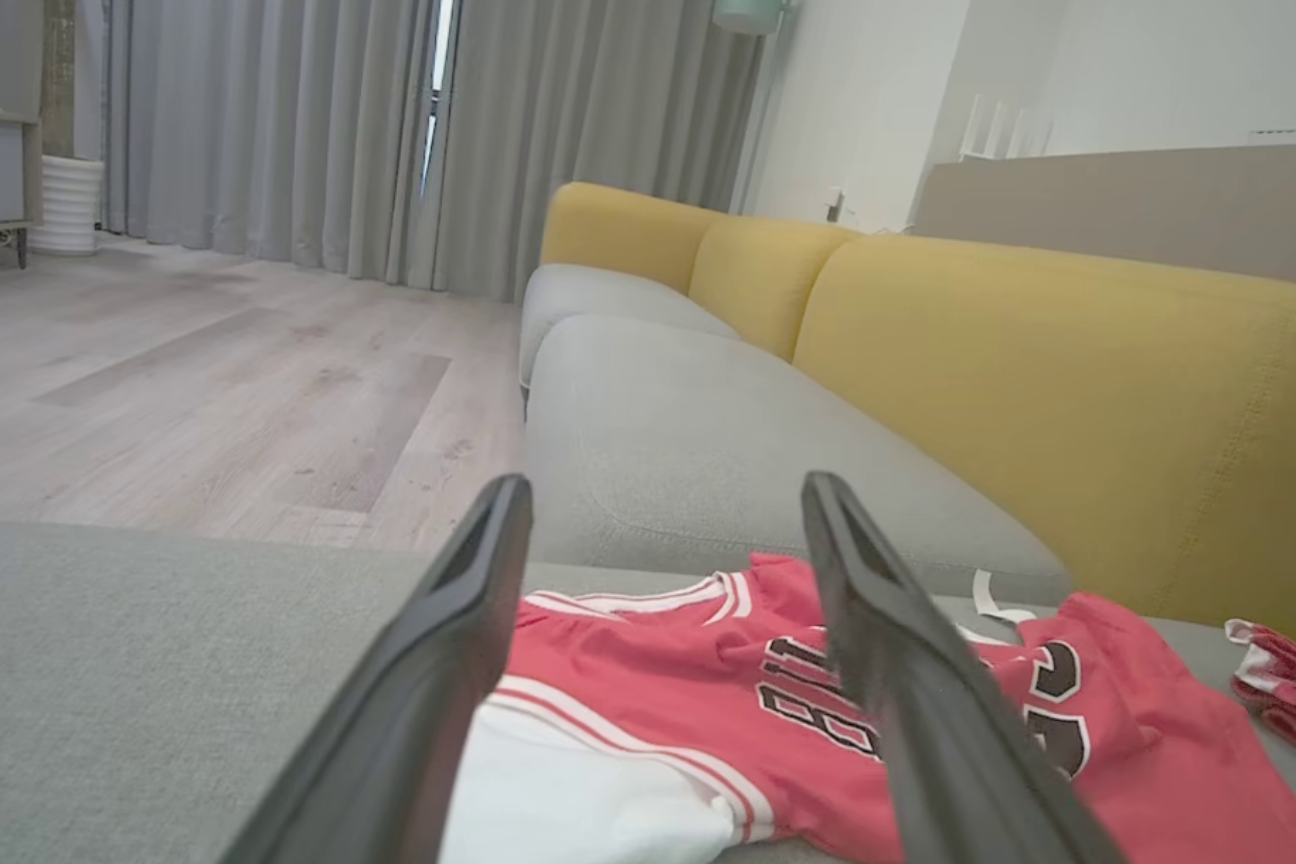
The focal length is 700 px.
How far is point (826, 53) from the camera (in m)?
2.610
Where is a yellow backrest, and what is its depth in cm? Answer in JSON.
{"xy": [1187, 411], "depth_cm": 70.6}
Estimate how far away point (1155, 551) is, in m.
0.722
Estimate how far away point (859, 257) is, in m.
1.506
